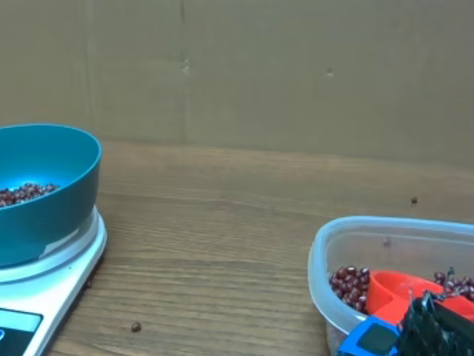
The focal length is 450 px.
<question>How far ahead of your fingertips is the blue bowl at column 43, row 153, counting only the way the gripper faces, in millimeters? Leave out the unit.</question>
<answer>339</answer>
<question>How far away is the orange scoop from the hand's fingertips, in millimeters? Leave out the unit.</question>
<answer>260</answer>
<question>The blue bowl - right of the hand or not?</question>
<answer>No</answer>
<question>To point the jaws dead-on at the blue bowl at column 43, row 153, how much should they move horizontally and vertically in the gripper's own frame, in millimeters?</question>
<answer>148 to the left and 113 down</answer>
